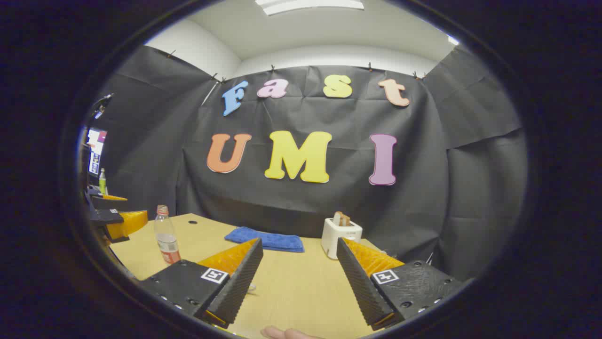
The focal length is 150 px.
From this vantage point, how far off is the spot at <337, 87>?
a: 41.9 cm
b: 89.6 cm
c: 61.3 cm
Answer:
b: 89.6 cm
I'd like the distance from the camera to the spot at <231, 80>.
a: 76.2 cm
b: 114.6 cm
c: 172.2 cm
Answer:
b: 114.6 cm
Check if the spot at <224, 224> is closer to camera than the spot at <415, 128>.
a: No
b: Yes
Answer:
a: No
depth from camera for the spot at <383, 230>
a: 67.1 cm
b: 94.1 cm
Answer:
a: 67.1 cm
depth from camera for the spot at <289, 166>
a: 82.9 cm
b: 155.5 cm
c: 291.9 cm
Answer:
a: 82.9 cm
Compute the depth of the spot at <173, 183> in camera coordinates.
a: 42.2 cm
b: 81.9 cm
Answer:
b: 81.9 cm
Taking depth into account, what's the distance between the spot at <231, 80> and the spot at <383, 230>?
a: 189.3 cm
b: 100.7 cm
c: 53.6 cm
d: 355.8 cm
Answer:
a: 189.3 cm
